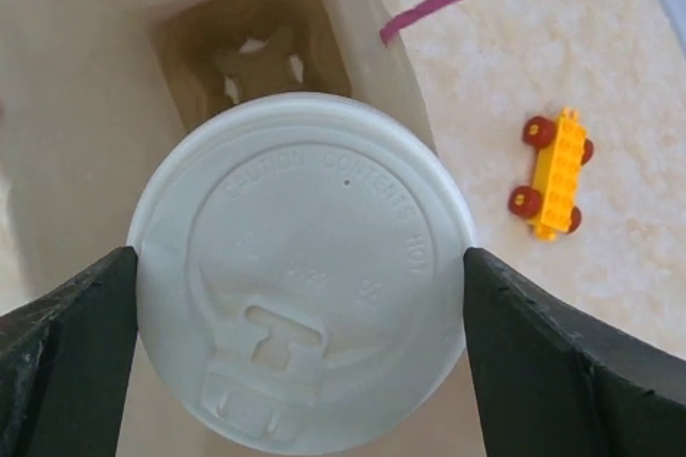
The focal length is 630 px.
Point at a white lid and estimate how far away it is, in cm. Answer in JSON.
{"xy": [300, 231], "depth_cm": 14.3}
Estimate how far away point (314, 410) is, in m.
0.144
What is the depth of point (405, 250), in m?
0.142
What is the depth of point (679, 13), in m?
0.663
